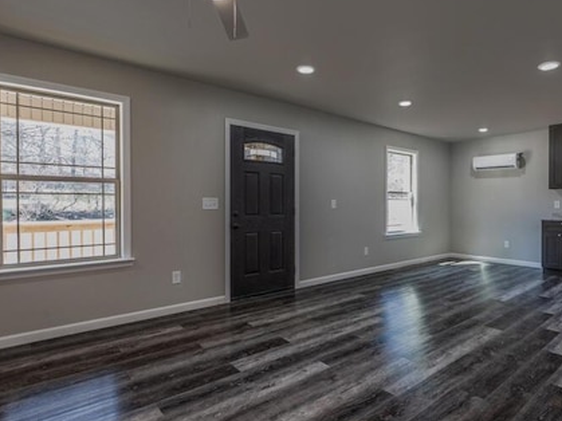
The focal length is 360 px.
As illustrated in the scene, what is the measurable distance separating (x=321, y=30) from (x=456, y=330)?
9.32ft

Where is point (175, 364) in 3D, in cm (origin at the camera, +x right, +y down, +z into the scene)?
(-76, 114, 285)

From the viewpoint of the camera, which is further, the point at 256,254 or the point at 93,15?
the point at 256,254

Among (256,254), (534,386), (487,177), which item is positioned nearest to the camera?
(534,386)

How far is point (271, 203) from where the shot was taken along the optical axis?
4.74 metres

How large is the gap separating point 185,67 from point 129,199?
141 cm

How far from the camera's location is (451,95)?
420 centimetres

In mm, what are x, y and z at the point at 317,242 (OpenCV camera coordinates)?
(547, 452, 5204)

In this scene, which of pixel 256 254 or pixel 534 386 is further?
pixel 256 254

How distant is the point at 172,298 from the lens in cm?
408

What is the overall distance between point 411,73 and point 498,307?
2717mm

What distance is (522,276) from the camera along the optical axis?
5185mm

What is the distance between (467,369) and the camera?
8.01ft

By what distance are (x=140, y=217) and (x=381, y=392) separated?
2819mm

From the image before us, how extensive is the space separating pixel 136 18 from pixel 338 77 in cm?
191

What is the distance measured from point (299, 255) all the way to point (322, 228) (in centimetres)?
54

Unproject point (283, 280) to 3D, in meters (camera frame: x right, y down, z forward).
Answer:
(0.07, 0.93, 4.87)

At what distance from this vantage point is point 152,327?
367 centimetres

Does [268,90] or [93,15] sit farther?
[268,90]

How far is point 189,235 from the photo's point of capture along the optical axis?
13.7 ft

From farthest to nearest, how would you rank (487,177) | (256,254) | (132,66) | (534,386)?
(487,177) > (256,254) > (132,66) > (534,386)

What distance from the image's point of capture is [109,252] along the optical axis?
3855 millimetres

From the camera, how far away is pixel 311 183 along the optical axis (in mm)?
5132
